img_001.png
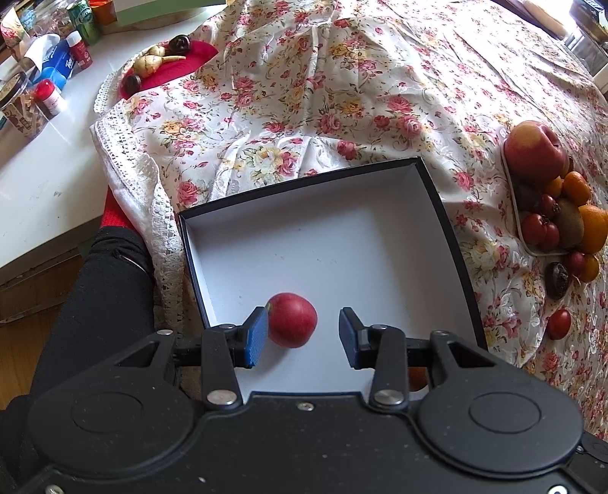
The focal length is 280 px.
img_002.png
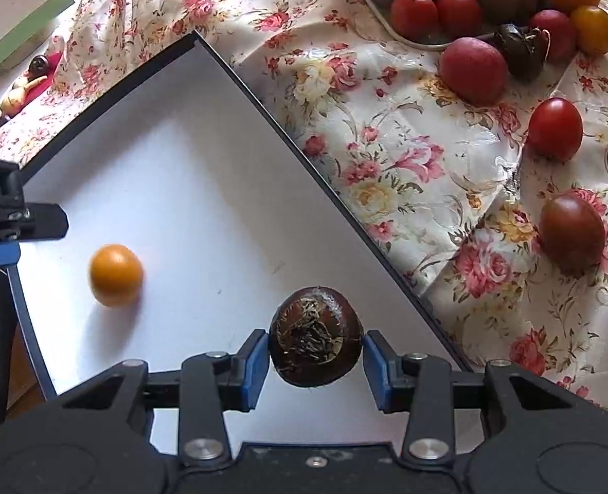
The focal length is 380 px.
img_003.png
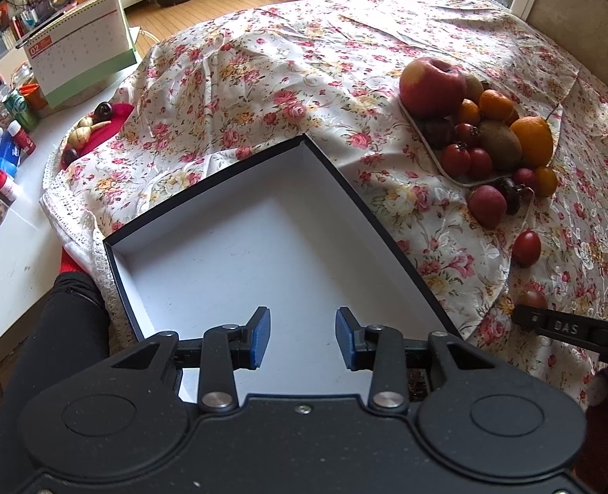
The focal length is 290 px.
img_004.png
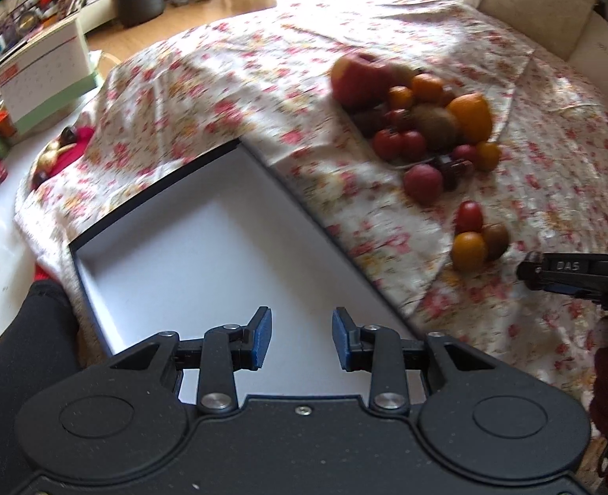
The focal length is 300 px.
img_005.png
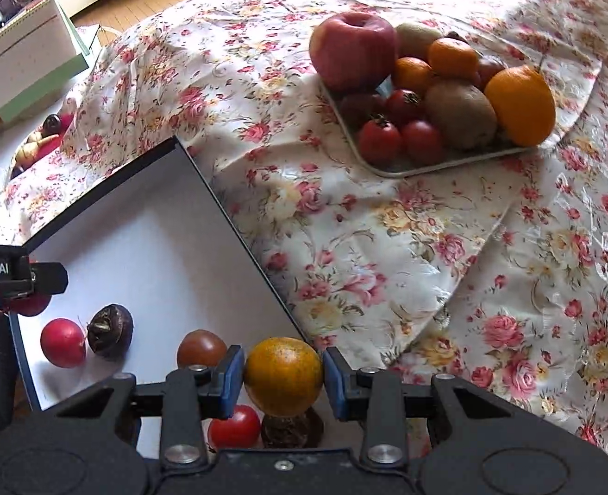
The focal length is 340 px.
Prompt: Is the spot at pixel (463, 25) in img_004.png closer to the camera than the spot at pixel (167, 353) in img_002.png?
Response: Nope

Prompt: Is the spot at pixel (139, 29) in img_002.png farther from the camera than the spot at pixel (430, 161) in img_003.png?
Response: Yep

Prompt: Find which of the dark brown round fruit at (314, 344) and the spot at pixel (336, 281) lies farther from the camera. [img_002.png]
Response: spot at pixel (336, 281)

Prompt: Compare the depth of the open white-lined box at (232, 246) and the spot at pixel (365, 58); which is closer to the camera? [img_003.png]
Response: open white-lined box at (232, 246)

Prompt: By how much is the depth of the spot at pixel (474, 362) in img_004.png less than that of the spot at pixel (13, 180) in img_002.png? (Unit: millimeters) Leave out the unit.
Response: 28

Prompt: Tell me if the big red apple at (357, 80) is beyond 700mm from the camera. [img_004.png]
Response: Nope

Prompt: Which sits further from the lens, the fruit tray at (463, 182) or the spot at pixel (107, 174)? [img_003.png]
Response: spot at pixel (107, 174)

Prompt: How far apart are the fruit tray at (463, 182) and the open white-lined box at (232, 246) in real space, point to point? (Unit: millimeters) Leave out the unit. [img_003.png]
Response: 240

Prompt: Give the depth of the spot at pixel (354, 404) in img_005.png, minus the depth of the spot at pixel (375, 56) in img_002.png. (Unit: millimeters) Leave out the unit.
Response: -121

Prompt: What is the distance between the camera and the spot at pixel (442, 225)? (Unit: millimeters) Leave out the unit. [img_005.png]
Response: 229

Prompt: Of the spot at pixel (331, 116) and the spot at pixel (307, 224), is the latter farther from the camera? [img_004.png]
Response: Nope

